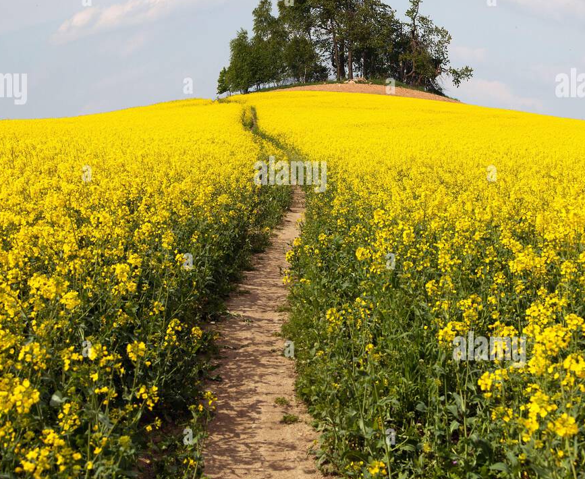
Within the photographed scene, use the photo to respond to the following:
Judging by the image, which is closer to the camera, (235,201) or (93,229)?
(93,229)

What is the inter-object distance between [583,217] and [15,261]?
8.53 metres

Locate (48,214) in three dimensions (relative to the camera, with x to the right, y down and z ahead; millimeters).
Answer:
(-4261, -436, 9622)

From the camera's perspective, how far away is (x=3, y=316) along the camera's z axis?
5.44 m

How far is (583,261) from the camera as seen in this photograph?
7.86 m

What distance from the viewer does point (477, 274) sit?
27.7 feet

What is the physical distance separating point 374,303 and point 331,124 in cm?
3391

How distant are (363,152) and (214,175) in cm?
960

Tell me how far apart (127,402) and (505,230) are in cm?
699

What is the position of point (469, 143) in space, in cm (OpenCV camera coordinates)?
(936, -509, 2895)

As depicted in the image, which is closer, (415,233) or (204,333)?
(204,333)

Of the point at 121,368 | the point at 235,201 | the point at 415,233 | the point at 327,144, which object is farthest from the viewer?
the point at 327,144

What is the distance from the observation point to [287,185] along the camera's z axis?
21192 millimetres

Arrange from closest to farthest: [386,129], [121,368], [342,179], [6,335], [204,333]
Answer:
[6,335] → [121,368] → [204,333] → [342,179] → [386,129]

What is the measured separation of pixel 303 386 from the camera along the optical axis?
7.44m

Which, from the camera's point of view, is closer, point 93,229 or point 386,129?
point 93,229

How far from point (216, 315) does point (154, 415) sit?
11.1 ft

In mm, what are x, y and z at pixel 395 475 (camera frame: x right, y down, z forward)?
(975, 2225, 5376)

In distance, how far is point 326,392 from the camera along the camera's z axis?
6762 millimetres

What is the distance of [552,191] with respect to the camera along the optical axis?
14057 millimetres

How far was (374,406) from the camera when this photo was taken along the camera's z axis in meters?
5.83

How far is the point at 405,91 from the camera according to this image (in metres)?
75.4

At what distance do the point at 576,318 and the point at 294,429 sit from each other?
3.36m
